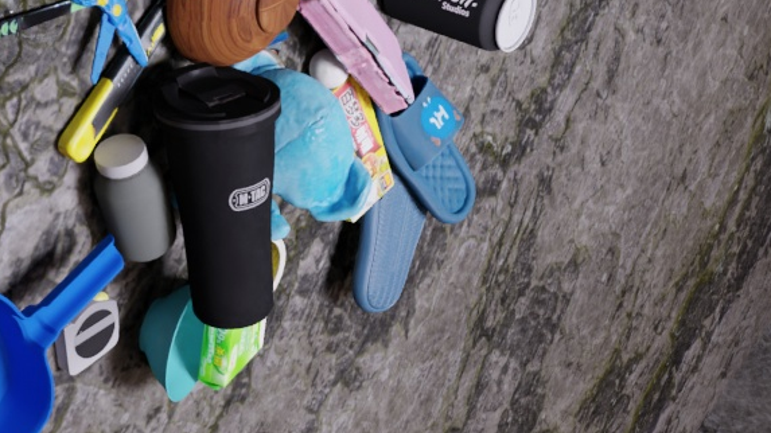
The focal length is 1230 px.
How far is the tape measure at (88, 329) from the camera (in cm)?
110.0
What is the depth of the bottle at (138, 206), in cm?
105.2
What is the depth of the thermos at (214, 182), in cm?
105.4
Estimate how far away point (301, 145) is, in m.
1.086
